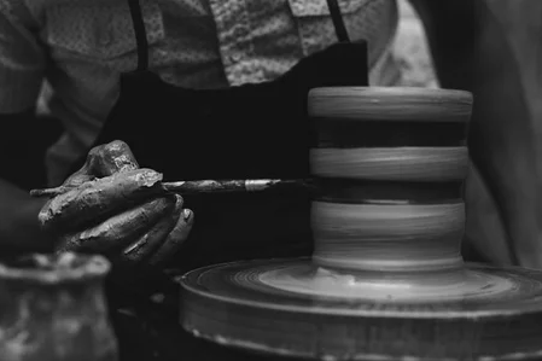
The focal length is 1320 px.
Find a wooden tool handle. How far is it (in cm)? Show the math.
Location: (202, 186)
Edge pixels: (30, 191), (310, 184)
Size in pixels = sqrt((310 - 30)^2 + (191 - 184)^2) = 280 px
True size ≈ 20.5 cm
Distance = focal length * true size / size in pixels = 1320 * 20.5 / 280 = 96.6 cm
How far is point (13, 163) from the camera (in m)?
1.439
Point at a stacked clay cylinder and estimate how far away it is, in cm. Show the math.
Location: (389, 179)
Edge pixels: (389, 87), (389, 271)
Size in pixels = 271 - 87 = 184 px
True size ≈ 13.0 cm
Distance = focal length * true size / size in pixels = 1320 * 13.0 / 184 = 93.3 cm
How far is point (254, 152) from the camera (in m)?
1.198
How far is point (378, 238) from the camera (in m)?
0.941
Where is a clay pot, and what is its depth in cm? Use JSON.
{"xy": [48, 335], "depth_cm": 76.6}
